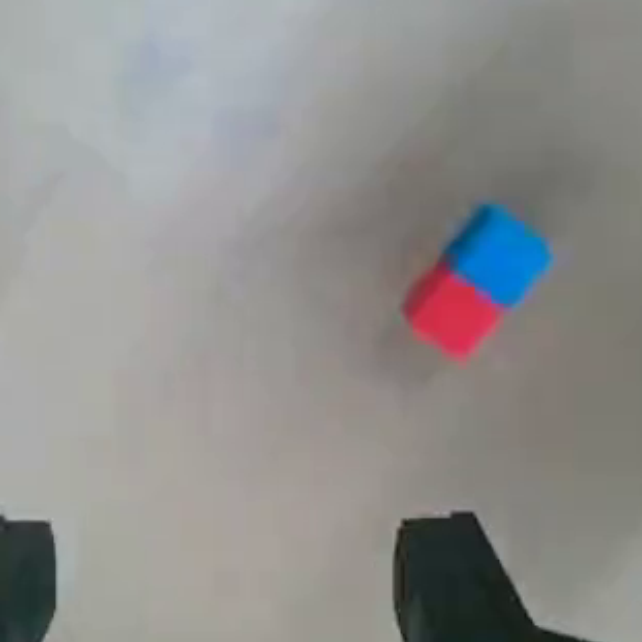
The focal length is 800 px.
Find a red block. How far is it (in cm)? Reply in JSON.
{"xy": [448, 310], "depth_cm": 40.0}
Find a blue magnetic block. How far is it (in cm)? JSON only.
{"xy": [498, 254], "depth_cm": 38.9}
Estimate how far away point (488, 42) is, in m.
0.395
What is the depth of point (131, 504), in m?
0.474
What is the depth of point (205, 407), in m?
0.455
